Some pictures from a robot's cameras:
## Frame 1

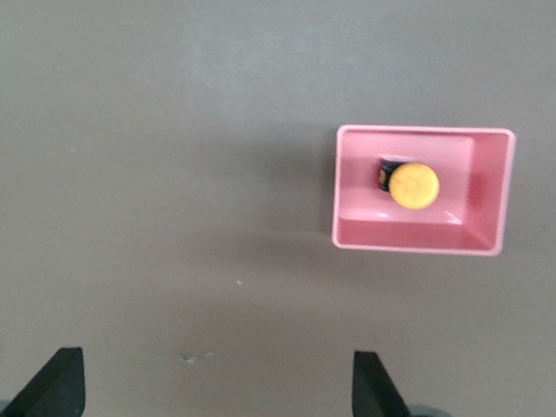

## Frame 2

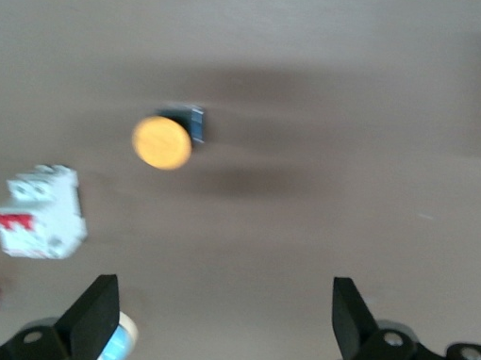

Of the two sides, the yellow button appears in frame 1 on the right.
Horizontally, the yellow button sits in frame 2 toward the left.
